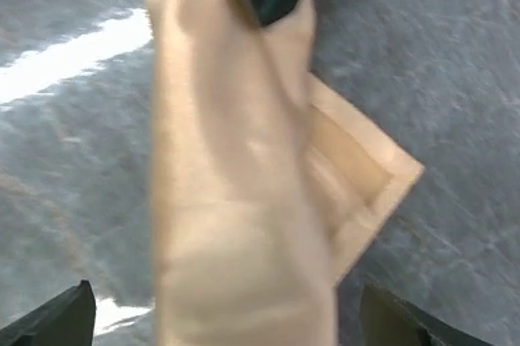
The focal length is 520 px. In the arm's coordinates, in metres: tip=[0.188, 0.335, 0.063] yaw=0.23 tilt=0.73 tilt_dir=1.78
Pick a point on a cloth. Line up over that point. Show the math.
Cloth: at (275, 184)
Spot straight below the gripper: (226, 291)
Gap right in the image ≈ 0.016 m
Gap up in the image ≈ 0.032 m
Image right, in the arm's axes = (cos(yaw), sin(yaw)) = (cos(0.23), sin(0.23)) = (0.974, 0.228)
Image up, in the arm's axes = (-sin(yaw), cos(yaw)) = (-0.228, 0.974)
Move = gap right × image right + gap up × image up = 0.016 × (0.974, 0.228) + 0.032 × (-0.228, 0.974) = (0.008, 0.035) m
New position = tip + move = (0.188, 0.335) + (0.008, 0.035) = (0.196, 0.370) m
Distance to move = √(0.008² + 0.035²) = 0.036 m
Lined up to begin with (within 0.02 m)? 0.036 ≥ 0.02, so no
